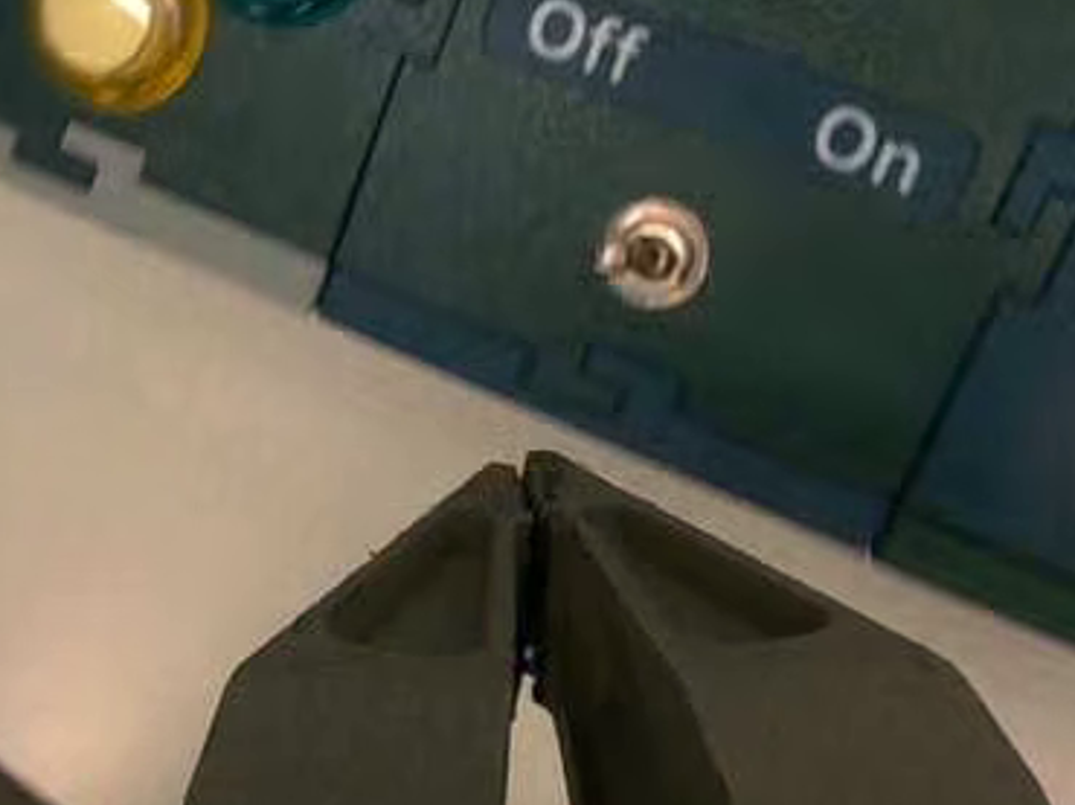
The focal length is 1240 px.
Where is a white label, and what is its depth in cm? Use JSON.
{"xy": [591, 45], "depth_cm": 19.5}
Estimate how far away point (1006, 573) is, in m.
0.191
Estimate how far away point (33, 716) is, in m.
0.349
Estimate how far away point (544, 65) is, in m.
0.197
